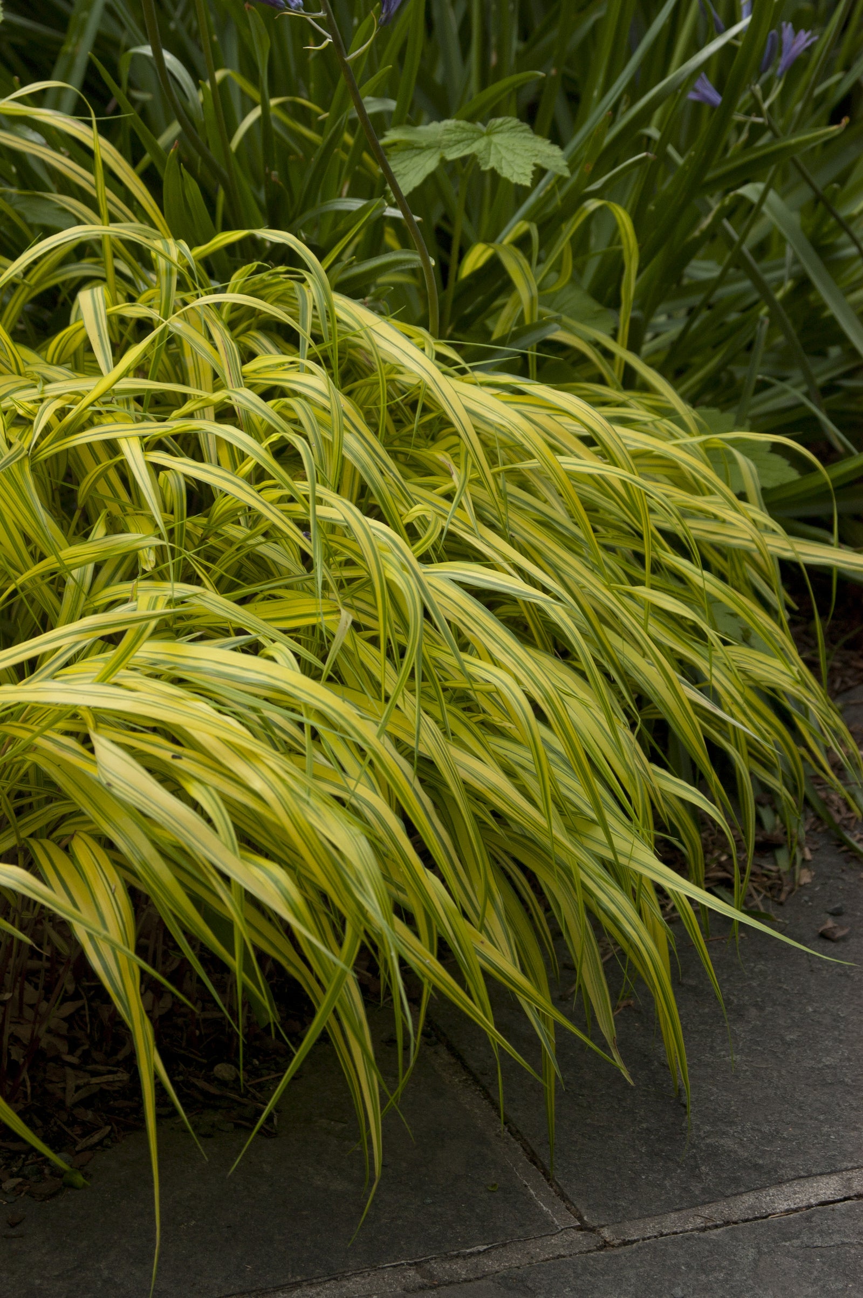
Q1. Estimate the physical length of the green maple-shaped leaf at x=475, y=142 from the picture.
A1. Roughly 0.13 meters

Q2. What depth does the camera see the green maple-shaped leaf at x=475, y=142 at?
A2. Roughly 1.27 meters

